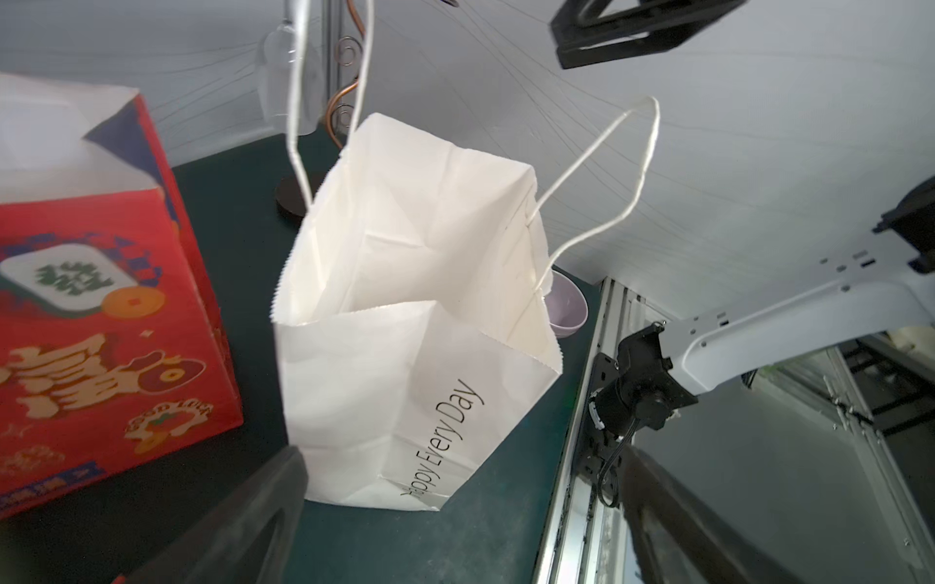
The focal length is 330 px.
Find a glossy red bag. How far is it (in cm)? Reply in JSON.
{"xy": [101, 323], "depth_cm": 18.9}
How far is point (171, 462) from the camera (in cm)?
29.9
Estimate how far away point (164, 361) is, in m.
0.232
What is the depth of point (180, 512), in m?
0.281
